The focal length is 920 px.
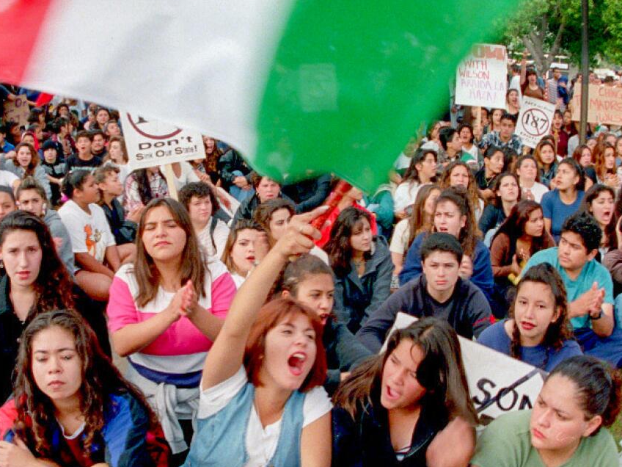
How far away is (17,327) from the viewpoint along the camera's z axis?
167 inches

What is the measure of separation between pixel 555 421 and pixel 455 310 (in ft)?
5.55

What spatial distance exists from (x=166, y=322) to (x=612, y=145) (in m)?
7.33

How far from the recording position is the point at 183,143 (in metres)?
6.38

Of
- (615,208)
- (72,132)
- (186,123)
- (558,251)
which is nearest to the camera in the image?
(186,123)

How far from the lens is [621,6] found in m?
14.4

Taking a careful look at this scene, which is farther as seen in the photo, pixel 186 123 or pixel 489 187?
pixel 489 187

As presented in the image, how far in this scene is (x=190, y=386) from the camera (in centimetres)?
421

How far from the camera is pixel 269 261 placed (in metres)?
2.65

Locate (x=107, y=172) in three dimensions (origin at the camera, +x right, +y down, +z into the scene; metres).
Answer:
(-1.53, -0.45, 6.82)

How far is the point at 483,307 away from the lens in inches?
192

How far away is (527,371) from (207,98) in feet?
8.48

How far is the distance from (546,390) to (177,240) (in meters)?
1.76

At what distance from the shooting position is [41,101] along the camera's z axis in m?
18.2

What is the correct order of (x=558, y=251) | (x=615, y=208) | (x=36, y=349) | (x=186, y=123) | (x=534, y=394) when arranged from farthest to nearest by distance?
1. (x=615, y=208)
2. (x=558, y=251)
3. (x=534, y=394)
4. (x=36, y=349)
5. (x=186, y=123)

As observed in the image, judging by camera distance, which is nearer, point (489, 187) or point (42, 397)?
point (42, 397)

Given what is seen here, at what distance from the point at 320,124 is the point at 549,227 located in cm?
556

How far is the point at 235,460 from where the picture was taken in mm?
3398

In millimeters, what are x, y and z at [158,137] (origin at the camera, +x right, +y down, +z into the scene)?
(-1064, -662, 6330)

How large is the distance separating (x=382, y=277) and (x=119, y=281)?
1987 millimetres

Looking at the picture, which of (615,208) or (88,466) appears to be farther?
(615,208)

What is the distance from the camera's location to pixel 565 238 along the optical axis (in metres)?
5.23

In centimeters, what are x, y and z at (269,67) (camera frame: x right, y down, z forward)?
(-8, -32, 181)
